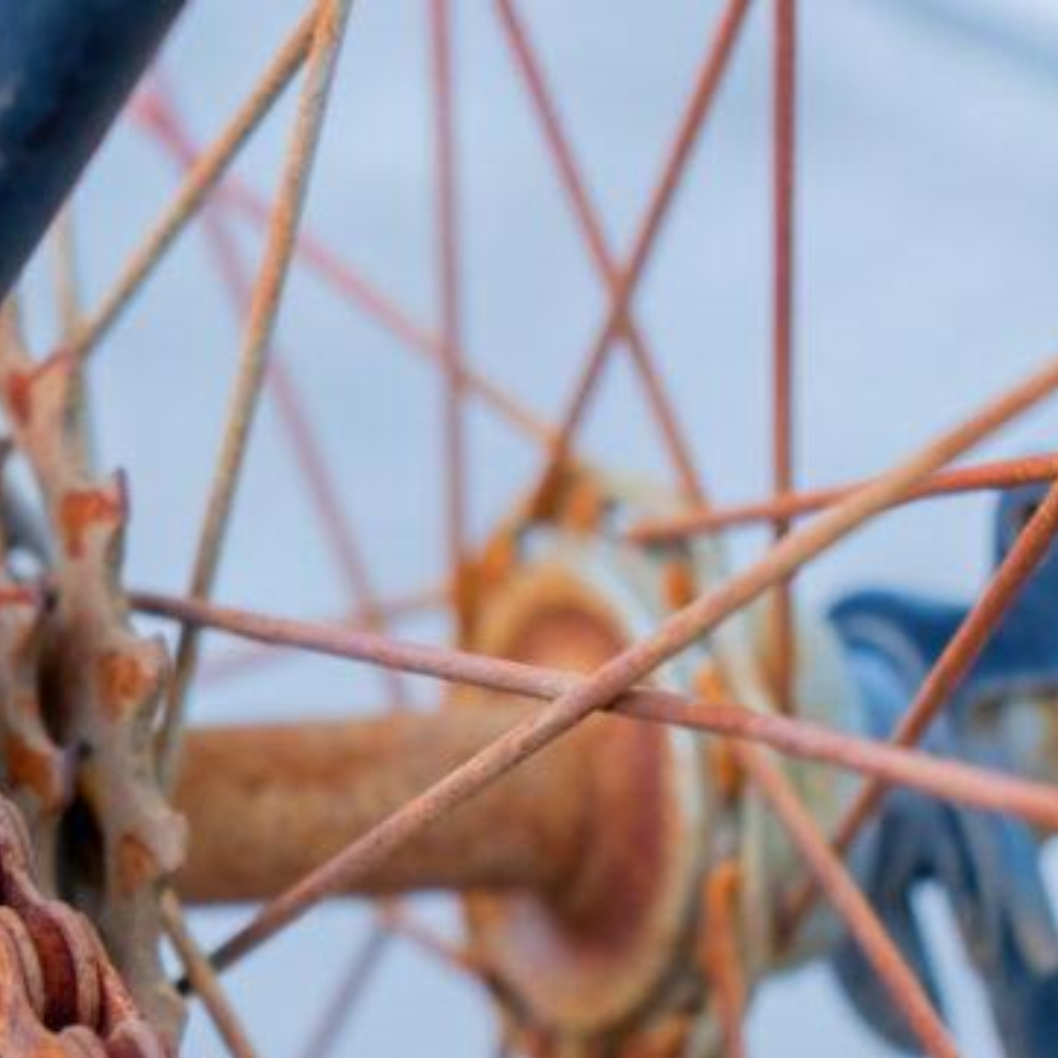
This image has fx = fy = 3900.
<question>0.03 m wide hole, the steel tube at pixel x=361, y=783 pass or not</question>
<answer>Yes</answer>
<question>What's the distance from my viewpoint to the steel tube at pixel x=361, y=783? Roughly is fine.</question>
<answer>Depth: 0.40 m.</answer>
